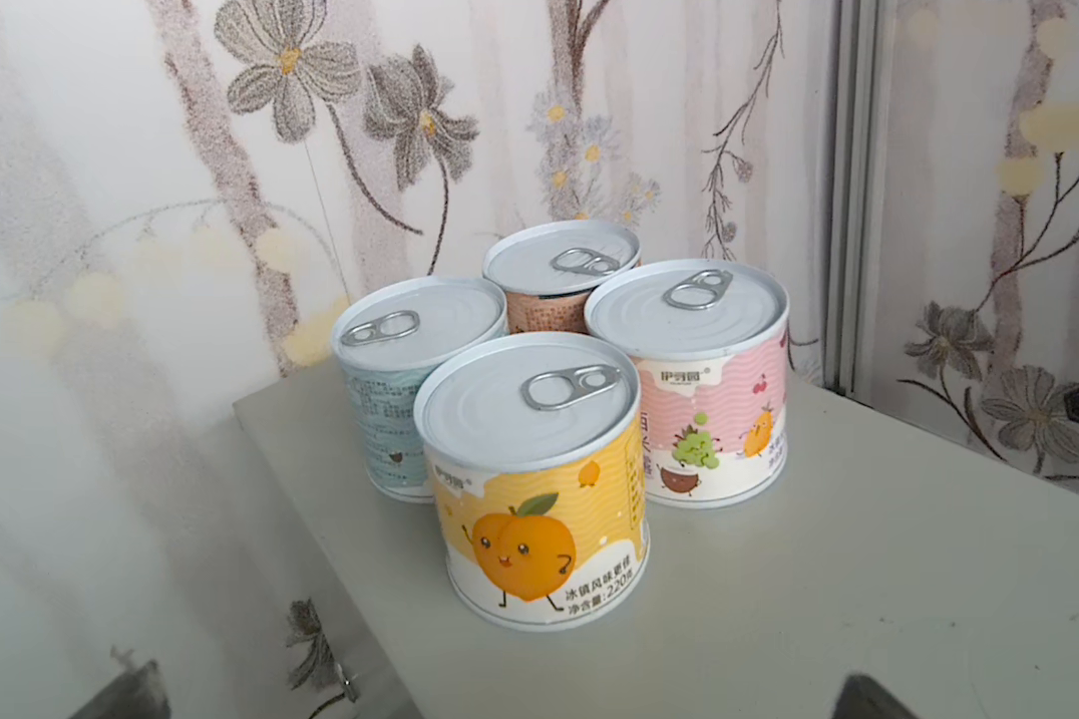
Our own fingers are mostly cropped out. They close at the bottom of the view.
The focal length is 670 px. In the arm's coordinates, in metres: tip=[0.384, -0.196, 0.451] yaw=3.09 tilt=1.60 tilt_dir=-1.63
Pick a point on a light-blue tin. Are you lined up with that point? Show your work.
Light-blue tin: pixel (413, 322)
Going straight down, the gripper lands: below the picture
Gap right in the picture ≈ -0.035 m
Gap up in the picture ≈ 0.189 m
Picture right, in the arm's axes = (cos(yaw), sin(yaw)) = (cos(3.09), sin(3.09)) = (-0.999, 0.052)
Picture up, in the arm's axes = (-sin(yaw), cos(yaw)) = (-0.052, -0.999)
Move = gap right × picture right + gap up × picture up = -0.035 × (-0.999, 0.052) + 0.189 × (-0.052, -0.999) = (0.025, -0.191) m
New position = tip + move = (0.384, -0.196) + (0.025, -0.191) = (0.409, -0.387) m
Length of the move = √(0.025² + (-0.191)²) = 0.193 m
Lined up (within 0.02 m)? 0.193 ≥ 0.02, so no
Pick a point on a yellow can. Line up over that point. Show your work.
Yellow can: pixel (526, 409)
Going straight down, the gripper lands: below the picture
Gap right in the picture ≈ 0.009 m
Gap up in the picture ≈ 0.121 m
Picture right, in the arm's axes = (cos(yaw), sin(yaw)) = (cos(3.09), sin(3.09)) = (-0.999, 0.052)
Picture up, in the arm's axes = (-sin(yaw), cos(yaw)) = (-0.052, -0.999)
Move = gap right × picture right + gap up × picture up = 0.009 × (-0.999, 0.052) + 0.121 × (-0.052, -0.999) = (-0.015, -0.120) m
New position = tip + move = (0.384, -0.196) + (-0.015, -0.120) = (0.369, -0.316) m
Length of the move = √((-0.015)² + (-0.120)²) = 0.121 m
Lined up before the move (within 0.02 m)? 0.121 ≥ 0.02, so no
